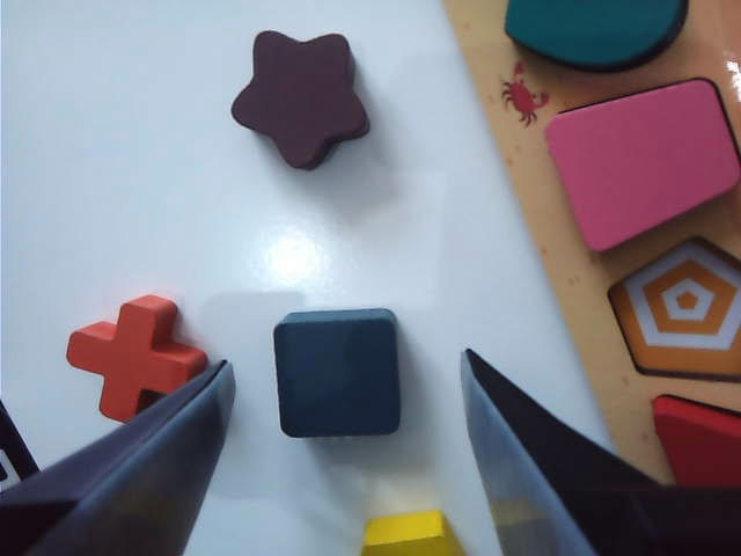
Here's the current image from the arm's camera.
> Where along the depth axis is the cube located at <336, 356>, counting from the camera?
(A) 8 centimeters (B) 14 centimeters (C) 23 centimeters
(B) 14 centimeters
